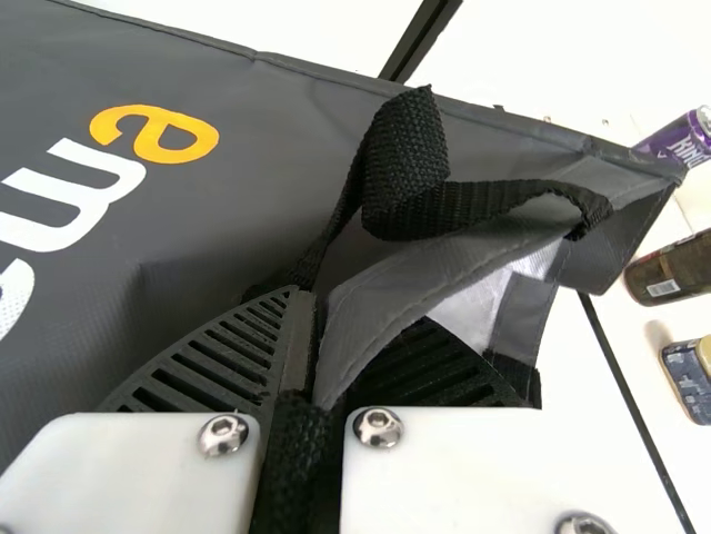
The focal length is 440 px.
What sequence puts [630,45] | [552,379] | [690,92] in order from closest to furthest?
[552,379]
[630,45]
[690,92]

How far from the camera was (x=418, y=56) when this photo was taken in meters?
0.426

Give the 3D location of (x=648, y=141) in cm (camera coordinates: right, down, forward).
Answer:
(34.0, -13.7, 49.8)

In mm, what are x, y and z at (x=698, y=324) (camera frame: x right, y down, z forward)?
(455, 85, 569)

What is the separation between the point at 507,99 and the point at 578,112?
0.522 ft

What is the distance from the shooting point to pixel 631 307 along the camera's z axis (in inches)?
20.56

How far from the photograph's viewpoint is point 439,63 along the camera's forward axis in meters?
0.448

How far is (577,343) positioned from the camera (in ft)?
1.513

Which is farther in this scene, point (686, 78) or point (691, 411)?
point (686, 78)

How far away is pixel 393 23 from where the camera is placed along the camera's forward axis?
1.245 ft

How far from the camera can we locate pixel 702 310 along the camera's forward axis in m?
0.584

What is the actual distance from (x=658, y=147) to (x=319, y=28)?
1.295ft

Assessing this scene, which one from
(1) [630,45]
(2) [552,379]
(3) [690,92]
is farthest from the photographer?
(3) [690,92]

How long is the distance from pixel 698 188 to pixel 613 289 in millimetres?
274

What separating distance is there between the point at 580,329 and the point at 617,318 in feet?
0.226

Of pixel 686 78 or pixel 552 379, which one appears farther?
pixel 686 78

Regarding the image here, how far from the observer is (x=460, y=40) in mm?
423

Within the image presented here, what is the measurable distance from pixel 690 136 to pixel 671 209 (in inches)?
9.44

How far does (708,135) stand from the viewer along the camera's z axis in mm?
443

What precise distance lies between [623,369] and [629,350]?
28 mm

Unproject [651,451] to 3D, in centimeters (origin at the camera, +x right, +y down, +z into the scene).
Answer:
(31.1, 20.0, 45.1)

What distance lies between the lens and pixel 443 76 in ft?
1.543

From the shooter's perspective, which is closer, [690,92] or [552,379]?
[552,379]
